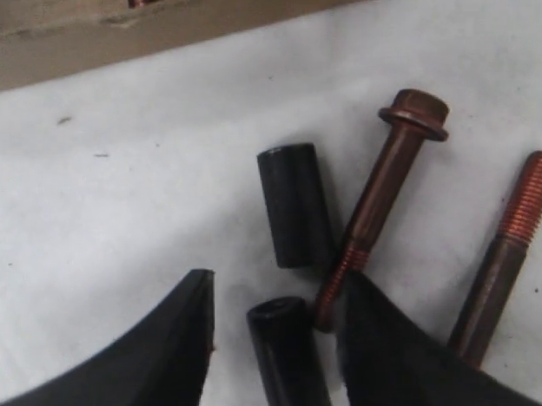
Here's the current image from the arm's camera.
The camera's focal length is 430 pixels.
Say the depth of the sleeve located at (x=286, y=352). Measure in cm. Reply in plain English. Roughly 12.1 cm from the viewpoint.
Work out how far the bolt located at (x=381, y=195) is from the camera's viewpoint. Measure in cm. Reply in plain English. Somewhere near 12.4 cm.
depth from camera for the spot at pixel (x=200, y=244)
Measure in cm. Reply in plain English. About 13.7 cm.
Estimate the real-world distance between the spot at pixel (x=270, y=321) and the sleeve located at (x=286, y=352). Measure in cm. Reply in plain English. 0.9 cm
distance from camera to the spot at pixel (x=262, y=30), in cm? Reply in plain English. 13.5 cm, roughly.
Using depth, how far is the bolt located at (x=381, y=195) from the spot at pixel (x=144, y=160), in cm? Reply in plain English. About 7.5 cm, straight-line.
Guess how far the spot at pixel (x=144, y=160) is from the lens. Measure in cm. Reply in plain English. Around 13.7 cm.
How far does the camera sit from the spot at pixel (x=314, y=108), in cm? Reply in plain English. Approximately 13.4 cm.
